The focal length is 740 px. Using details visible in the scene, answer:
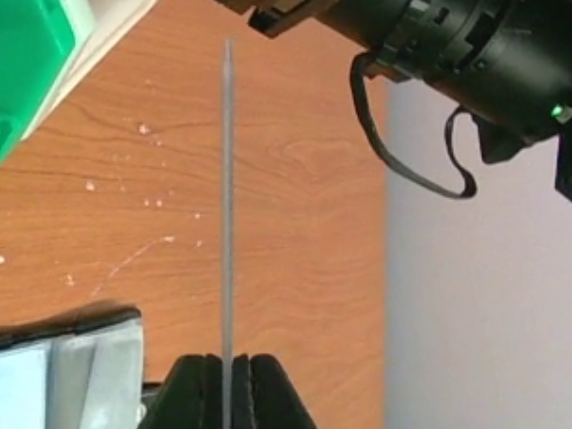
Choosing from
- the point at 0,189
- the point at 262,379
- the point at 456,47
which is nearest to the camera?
the point at 262,379

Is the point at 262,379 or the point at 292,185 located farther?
the point at 292,185

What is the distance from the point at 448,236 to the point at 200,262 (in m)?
0.472

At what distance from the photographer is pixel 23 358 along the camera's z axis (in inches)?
12.04

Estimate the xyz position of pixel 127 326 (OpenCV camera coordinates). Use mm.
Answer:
(-80, 56, 370)

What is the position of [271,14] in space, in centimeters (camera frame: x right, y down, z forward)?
(-0.5, -7.5, 27.0)

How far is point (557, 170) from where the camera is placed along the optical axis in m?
0.278

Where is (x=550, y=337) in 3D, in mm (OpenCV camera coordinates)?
(282, 130, 841)

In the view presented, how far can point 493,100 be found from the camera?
0.905 ft

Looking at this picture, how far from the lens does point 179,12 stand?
1.416ft

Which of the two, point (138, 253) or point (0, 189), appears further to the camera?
point (138, 253)

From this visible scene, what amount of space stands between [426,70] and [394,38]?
0.019 metres

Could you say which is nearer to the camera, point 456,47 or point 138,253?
point 456,47

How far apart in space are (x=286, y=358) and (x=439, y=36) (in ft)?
1.284

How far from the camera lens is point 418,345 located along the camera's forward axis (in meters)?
0.890

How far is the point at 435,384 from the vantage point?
0.886 m

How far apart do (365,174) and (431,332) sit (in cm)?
22.1

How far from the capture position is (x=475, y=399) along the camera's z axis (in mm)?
873

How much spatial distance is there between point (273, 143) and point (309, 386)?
22.0 centimetres

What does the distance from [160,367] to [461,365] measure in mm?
526

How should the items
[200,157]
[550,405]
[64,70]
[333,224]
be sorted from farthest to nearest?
[550,405] > [333,224] > [200,157] > [64,70]

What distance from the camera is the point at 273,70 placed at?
1.830 feet

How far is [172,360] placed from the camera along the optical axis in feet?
1.445
